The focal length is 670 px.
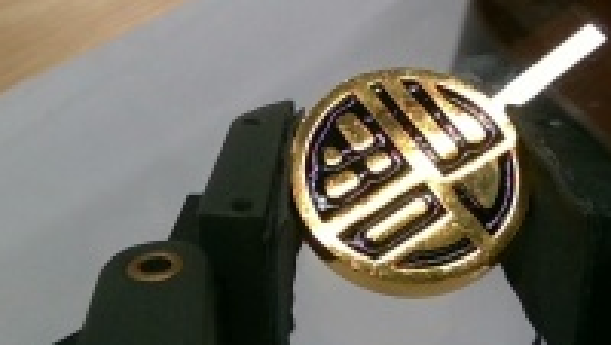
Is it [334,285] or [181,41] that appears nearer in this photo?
[334,285]

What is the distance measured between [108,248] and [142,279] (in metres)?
0.210

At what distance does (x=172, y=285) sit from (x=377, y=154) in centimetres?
3.5

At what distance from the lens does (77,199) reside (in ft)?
0.919

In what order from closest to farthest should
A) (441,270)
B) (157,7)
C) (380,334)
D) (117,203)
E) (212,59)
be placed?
(441,270) → (380,334) → (117,203) → (212,59) → (157,7)

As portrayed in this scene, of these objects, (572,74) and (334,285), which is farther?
(572,74)

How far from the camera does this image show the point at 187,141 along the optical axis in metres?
0.292

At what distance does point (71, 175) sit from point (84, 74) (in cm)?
5.3

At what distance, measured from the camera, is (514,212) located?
8.6 cm

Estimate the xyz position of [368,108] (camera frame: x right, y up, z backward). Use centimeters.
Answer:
(0.9, 0.9, -9.4)

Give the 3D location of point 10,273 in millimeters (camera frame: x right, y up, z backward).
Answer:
(-113, -38, -265)

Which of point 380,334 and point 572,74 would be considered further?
point 572,74

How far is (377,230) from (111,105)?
0.240 metres

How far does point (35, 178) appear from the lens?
11.23 inches

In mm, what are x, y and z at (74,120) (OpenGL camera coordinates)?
(-102, 23, -299)

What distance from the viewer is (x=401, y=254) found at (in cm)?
8.5

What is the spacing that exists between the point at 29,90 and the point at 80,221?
0.075 meters

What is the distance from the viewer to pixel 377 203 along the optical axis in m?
0.088

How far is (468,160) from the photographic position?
3.53 inches

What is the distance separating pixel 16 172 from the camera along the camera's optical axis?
287 millimetres

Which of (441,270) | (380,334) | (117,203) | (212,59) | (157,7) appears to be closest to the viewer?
(441,270)

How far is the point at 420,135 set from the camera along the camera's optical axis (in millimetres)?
92

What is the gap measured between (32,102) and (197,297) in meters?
0.266
